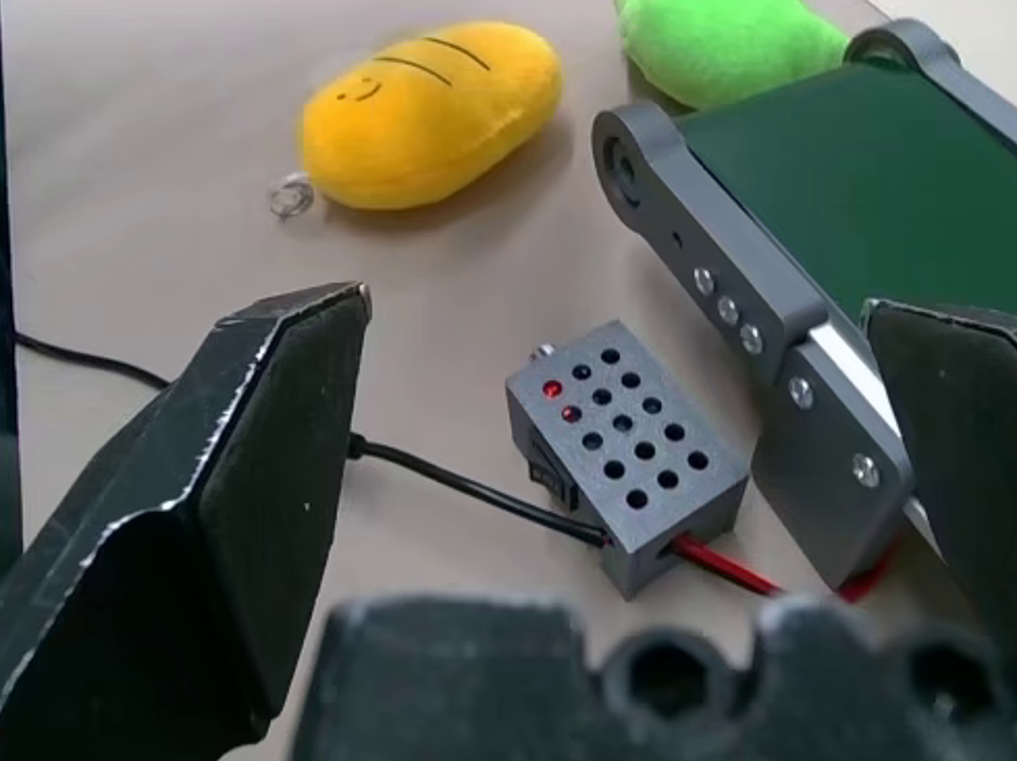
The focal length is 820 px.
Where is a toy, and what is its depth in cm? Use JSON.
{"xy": [414, 123], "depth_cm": 29.2}
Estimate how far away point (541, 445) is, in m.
0.223
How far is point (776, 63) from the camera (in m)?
0.317
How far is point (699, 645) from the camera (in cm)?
4.7
